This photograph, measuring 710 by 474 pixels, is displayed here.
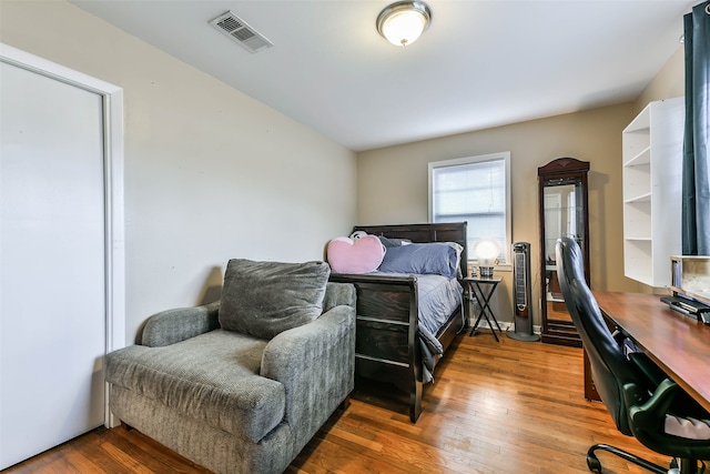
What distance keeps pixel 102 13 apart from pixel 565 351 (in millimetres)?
4374

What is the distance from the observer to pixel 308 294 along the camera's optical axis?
1794 millimetres

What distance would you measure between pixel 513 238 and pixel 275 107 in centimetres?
299

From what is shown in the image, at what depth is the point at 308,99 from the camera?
2689 mm

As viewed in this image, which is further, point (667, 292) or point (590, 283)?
point (590, 283)

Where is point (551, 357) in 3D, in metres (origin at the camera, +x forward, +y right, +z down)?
(2.63, 1.80, 1.11)

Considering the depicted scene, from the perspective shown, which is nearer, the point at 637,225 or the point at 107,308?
the point at 107,308

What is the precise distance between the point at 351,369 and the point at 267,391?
801 millimetres

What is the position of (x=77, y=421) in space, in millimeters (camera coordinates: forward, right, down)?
(1619, -1568, 1039)

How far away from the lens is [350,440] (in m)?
1.60

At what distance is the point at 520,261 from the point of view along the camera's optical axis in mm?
3047

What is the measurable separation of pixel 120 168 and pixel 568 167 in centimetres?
383

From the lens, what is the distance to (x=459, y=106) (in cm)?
283

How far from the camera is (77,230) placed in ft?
5.35

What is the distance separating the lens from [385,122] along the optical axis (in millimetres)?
3232

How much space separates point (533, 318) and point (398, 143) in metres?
2.73

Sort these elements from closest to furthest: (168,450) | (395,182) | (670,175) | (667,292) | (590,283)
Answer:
(168,450)
(670,175)
(667,292)
(590,283)
(395,182)

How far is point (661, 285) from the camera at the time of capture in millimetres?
1863

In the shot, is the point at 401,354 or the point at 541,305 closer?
the point at 401,354

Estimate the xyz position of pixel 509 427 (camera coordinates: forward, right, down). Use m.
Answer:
(1.68, 0.90, 1.11)

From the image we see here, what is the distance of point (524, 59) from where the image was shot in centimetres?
208

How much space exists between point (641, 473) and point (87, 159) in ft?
10.9

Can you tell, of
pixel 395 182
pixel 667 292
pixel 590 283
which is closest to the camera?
pixel 667 292
